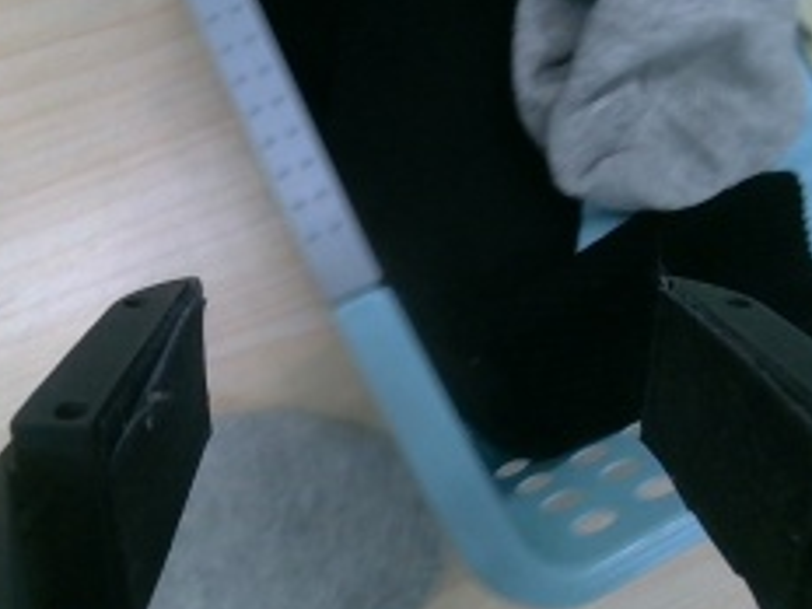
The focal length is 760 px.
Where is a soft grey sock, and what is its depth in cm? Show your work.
Position in the image: (659, 92)
Edge pixels: (523, 0), (783, 153)
Size in pixels = √((783 - 523)² + (153 - 0)²) = 302 px
True size ≈ 8.3 cm
Depth = focal length · true size / size in pixels = 760 · 8.3 / 302 = 20.9 cm
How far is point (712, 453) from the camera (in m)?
0.09
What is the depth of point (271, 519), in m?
0.20
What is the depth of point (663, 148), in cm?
20.3
